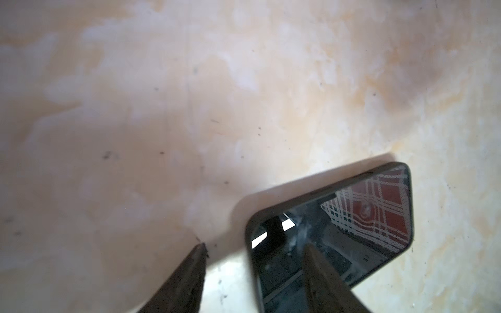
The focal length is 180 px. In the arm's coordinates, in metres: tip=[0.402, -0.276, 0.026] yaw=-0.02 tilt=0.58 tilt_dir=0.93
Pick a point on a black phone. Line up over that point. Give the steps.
Black phone: at (352, 217)
Where the gripper would land: (244, 244)
Gap right in the image ~ 0.085 m
Gap up in the image ~ 0.006 m
Image right, in the arm's axes = (cos(yaw), sin(yaw)) = (cos(-0.02), sin(-0.02)) = (1.000, -0.020)
Image up, in the arm's axes = (-sin(yaw), cos(yaw)) = (0.020, 1.000)
Move = gap right * image right + gap up * image up = 0.085 * (1.000, -0.020) + 0.006 * (0.020, 1.000) = (0.085, 0.004) m
New position = tip + move = (0.402, -0.276) + (0.085, 0.004) = (0.487, -0.272) m
Distance to move = sqrt(0.085**2 + 0.004**2) = 0.085 m
Lined up already (within 0.02 m)? 0.085 >= 0.02, so no
